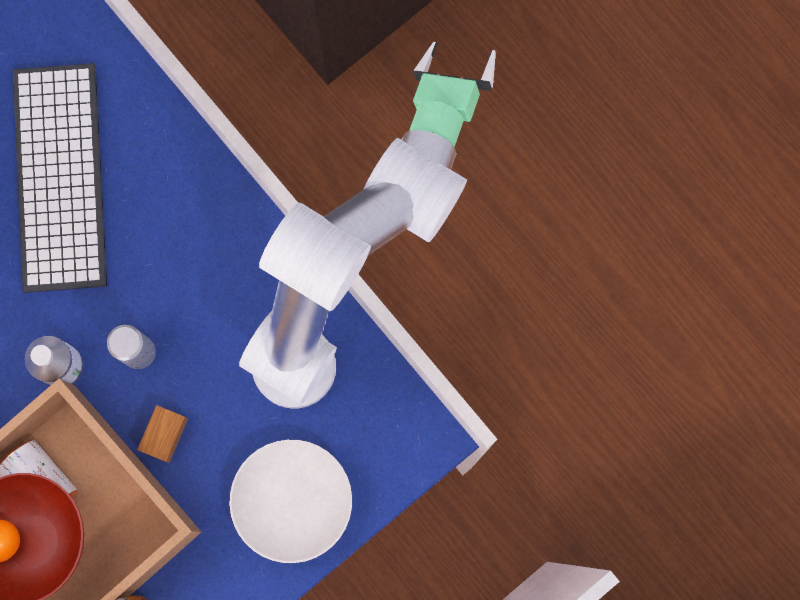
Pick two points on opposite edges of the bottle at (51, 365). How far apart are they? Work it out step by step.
Real size ≈ 6.5 cm
Edge pixels: (44, 381), (64, 342)
Apparent size = sqrt((64 - 44)^2 + (381 - 342)^2) = 44 px
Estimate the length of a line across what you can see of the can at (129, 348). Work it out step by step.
Real size ≈ 5.1 cm
Edge pixels: (121, 361), (140, 332)
Apparent size = sqrt((140 - 121)^2 + (361 - 332)^2) = 35 px
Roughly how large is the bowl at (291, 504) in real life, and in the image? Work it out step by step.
Real size ≈ 18.3 cm
Edge pixels: (291, 440), (291, 562)
Apparent size = 562 - 440 = 122 px
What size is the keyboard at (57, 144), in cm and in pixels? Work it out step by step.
Real size ≈ 35.8 cm
Edge pixels: (53, 66), (65, 289)
Apparent size = sqrt((65 - 53)^2 + (289 - 66)^2) = 223 px
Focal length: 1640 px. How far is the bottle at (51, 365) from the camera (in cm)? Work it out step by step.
Depth = focal length * real size / apparent size = 1640 * 6.5 / 44 = 242.3 cm
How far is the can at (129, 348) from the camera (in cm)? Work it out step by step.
Depth = focal length * real size / apparent size = 1640 * 5.1 / 35 = 239.0 cm
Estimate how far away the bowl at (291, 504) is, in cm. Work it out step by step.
Depth = focal length * real size / apparent size = 1640 * 18.3 / 122 = 246.0 cm
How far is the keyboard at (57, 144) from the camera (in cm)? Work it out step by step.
Depth = focal length * real size / apparent size = 1640 * 35.8 / 223 = 263.3 cm
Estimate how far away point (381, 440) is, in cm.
253.0
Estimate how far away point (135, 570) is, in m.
2.38
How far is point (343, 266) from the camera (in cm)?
203.9
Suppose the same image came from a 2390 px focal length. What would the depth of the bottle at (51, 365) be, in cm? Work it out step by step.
Depth = focal length * real size / apparent size = 2390 * 6.5 / 44 = 353.1 cm
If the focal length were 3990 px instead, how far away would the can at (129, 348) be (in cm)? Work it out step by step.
Depth = focal length * real size / apparent size = 3990 * 5.1 / 35 = 581.4 cm
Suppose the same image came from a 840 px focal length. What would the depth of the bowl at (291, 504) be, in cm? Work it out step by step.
Depth = focal length * real size / apparent size = 840 * 18.3 / 122 = 126.0 cm
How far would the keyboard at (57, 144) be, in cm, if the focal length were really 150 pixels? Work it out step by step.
Depth = focal length * real size / apparent size = 150 * 35.8 / 223 = 24.1 cm
